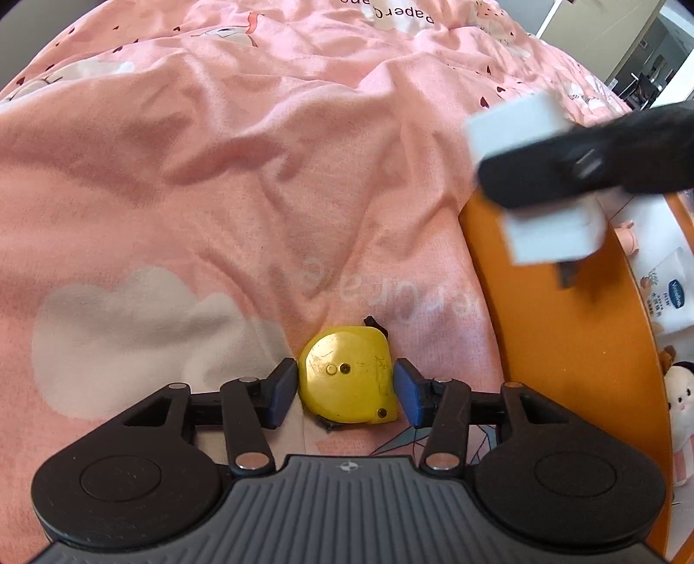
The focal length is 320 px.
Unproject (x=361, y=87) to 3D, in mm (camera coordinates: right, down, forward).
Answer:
(10, -169, 233)

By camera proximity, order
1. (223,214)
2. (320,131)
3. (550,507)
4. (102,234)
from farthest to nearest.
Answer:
(320,131) > (223,214) > (102,234) > (550,507)

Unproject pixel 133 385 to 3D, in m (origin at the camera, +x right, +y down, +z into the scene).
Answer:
(-0.079, 0.035, 0.096)

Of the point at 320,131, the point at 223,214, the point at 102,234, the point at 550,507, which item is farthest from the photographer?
the point at 320,131

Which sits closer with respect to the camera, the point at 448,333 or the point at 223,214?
the point at 223,214

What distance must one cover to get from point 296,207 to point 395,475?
14.6cm

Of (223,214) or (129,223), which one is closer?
(129,223)

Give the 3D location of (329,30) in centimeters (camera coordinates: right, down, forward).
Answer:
(-2.3, -31.0, 29.5)

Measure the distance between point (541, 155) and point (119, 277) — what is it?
15.4 centimetres

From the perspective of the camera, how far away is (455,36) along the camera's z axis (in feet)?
1.33

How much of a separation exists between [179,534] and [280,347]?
0.11 m

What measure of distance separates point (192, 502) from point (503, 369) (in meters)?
0.20

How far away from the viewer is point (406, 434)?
0.17 meters

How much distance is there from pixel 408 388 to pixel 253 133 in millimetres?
145

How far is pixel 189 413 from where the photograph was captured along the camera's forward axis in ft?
0.26

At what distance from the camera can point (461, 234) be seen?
22.9 cm

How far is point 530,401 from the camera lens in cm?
8.3

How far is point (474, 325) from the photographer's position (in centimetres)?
19.5

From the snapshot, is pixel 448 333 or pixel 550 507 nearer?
pixel 550 507

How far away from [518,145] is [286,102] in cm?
14.3

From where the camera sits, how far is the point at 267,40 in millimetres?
264

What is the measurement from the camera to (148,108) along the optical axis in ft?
0.43

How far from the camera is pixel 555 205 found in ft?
0.25
